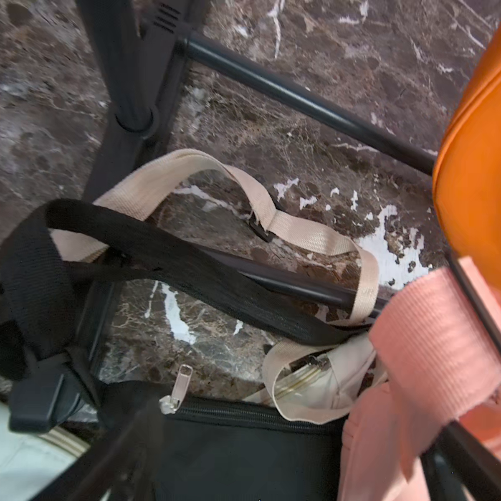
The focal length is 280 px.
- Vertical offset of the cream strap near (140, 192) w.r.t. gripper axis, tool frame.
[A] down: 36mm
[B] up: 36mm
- [B]
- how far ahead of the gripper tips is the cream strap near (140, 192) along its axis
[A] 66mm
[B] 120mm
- [B]
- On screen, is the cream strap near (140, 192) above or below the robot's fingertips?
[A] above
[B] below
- [A]
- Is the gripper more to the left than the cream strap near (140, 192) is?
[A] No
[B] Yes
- [A]
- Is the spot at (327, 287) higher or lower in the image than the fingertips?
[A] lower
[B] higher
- [B]
